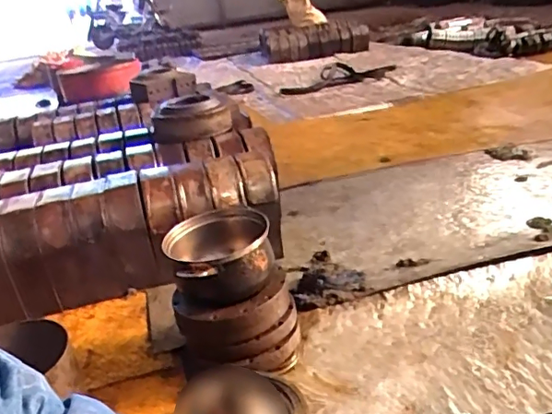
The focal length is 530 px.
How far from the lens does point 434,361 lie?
3.419ft

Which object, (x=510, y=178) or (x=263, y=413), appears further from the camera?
(x=510, y=178)

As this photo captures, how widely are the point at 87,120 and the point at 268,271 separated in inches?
73.09

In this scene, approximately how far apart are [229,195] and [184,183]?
12.8 cm

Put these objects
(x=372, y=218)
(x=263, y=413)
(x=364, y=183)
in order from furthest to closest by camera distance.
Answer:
(x=364, y=183), (x=372, y=218), (x=263, y=413)

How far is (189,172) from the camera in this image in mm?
1487

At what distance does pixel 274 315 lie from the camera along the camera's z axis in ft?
3.404

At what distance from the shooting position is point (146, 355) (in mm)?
1174

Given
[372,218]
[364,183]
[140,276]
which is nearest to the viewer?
[140,276]

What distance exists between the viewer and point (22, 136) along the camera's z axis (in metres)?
2.672

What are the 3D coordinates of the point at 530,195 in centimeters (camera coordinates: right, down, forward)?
(86.0, -3.7, 181.8)

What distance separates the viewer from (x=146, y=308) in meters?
1.361

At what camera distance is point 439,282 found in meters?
1.242

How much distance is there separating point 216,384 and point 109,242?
0.540 metres

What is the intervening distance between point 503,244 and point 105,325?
109.6 cm

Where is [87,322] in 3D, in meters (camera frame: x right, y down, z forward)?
(-0.481, 0.293, 1.348)

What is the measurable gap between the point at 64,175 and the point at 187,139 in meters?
0.416

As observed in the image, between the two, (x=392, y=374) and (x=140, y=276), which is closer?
(x=392, y=374)

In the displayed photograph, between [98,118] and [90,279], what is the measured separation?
1.301m

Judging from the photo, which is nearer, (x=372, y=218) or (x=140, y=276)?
(x=140, y=276)

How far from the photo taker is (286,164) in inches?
95.63

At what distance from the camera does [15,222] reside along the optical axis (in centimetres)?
139.3

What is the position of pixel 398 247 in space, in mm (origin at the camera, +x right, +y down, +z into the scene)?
(344, 114, 1504)
